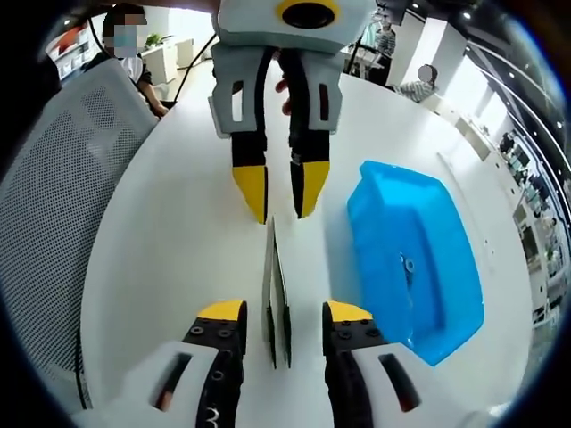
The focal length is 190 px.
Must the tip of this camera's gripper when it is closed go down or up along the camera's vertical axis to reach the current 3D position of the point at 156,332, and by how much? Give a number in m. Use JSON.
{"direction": "down", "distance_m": 0.023}

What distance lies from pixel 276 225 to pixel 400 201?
0.455 feet

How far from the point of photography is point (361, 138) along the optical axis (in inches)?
10.42

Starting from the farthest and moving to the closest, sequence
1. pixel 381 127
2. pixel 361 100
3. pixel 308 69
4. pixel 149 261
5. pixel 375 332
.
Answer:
pixel 361 100 > pixel 381 127 > pixel 149 261 > pixel 308 69 > pixel 375 332

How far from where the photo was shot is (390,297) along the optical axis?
101mm

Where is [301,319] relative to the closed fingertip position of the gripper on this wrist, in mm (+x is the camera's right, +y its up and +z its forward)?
(6, -12, -3)

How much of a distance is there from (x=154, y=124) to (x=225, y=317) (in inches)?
11.99

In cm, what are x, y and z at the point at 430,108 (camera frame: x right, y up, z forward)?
(292.9, 223.7, 249.9)

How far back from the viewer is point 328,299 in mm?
133

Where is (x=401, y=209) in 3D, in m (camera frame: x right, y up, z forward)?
(0.134, 0.009, 0.190)

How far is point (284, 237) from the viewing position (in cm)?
15.6

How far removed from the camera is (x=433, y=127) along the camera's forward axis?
0.435m

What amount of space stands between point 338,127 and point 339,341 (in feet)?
0.959

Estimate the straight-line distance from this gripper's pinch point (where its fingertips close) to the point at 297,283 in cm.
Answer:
1.7

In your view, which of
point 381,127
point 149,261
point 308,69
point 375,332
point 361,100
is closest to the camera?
point 375,332

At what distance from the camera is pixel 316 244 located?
0.514 ft

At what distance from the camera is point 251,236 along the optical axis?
0.497 feet

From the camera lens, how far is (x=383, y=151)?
0.258 m

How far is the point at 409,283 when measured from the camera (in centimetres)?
14.5

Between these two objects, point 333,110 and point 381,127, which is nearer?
point 333,110

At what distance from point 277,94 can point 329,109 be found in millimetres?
266

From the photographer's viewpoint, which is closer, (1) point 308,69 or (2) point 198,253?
(1) point 308,69

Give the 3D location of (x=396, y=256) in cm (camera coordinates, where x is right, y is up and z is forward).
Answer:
(6.9, -2.4, 10.3)

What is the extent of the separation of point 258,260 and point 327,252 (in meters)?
0.058

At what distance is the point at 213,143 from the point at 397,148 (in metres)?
0.294

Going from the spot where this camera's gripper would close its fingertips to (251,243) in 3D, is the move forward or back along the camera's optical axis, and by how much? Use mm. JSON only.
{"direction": "forward", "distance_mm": 23}

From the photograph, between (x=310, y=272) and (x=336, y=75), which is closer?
(x=336, y=75)
